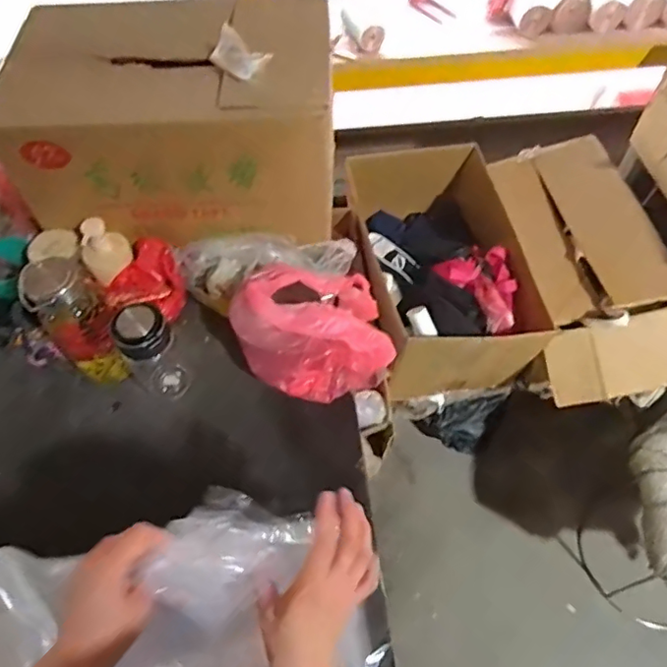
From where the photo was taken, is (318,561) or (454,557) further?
(454,557)

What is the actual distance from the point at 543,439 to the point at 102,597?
1.602 metres

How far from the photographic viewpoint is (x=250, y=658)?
0.680 metres

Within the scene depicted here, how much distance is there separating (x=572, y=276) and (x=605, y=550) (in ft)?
2.400

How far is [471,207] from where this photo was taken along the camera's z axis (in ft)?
4.274

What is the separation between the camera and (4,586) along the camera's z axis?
28.77 inches

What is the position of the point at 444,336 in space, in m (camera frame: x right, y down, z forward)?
(0.226, 0.007, 1.144)

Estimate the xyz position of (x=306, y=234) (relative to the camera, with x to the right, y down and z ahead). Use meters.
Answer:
(-0.049, -0.179, 1.016)

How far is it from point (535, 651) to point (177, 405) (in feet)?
3.500

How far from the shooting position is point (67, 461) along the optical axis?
845mm

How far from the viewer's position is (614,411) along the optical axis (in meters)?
1.680

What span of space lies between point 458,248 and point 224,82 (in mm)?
670

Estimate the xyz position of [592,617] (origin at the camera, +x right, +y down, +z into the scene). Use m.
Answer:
(0.626, 0.685, 1.351)

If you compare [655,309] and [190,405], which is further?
[655,309]

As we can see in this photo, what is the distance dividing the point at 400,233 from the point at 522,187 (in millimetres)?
311

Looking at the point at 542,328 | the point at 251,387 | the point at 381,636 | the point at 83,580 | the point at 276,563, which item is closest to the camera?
the point at 83,580

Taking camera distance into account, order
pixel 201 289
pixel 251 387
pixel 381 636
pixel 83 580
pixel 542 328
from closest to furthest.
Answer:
pixel 83 580 < pixel 381 636 < pixel 251 387 < pixel 201 289 < pixel 542 328

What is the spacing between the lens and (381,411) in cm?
117.8

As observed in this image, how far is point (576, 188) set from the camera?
1.364m

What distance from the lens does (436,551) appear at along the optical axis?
1438 mm

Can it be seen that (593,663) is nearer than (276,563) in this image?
No

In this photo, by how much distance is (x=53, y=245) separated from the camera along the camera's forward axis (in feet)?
3.005

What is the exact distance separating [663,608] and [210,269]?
133.0 centimetres
